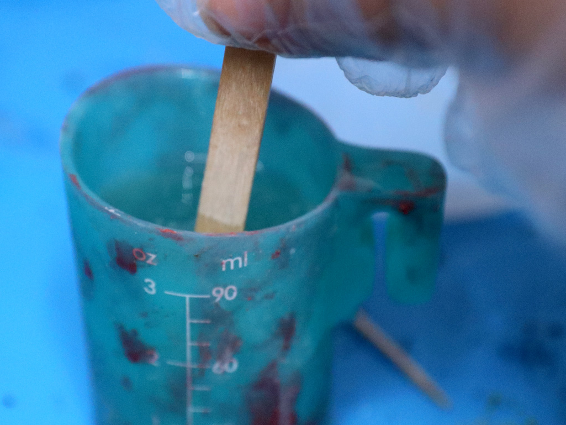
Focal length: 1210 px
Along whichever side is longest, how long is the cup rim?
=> I'd guess 5.5 centimeters.
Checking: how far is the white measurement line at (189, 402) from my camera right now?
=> 24.8 centimeters.
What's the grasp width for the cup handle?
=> Somewhere near 1.9 centimeters.
